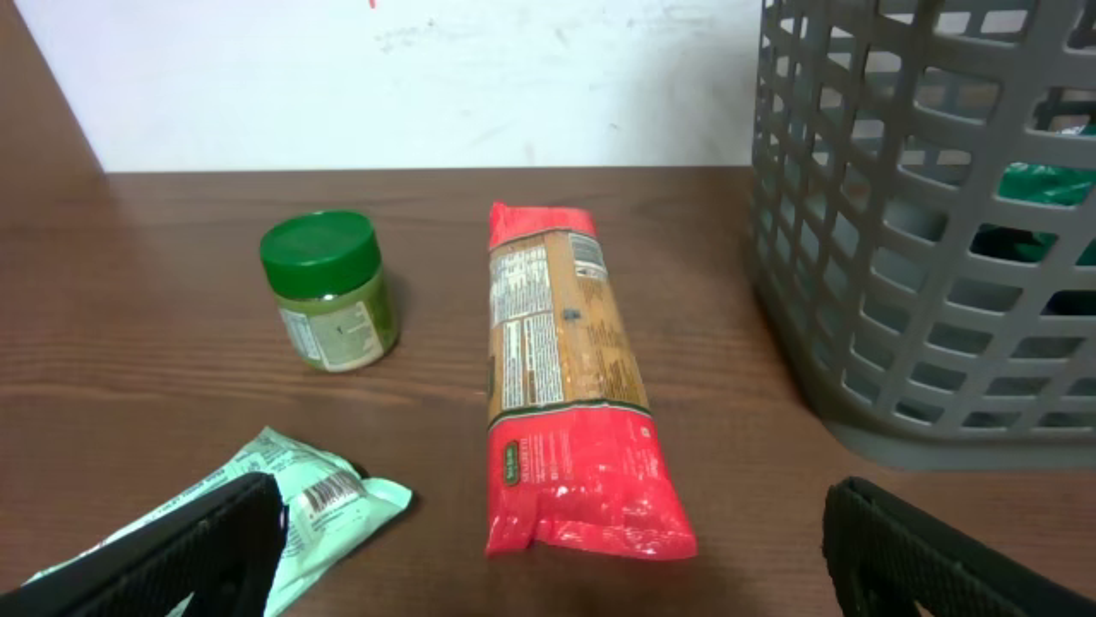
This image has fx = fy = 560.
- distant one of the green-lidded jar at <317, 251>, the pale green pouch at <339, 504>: green-lidded jar
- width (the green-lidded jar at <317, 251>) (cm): 6.1
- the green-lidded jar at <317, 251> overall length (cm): 9.9
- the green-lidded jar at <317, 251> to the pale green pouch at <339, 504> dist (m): 0.146
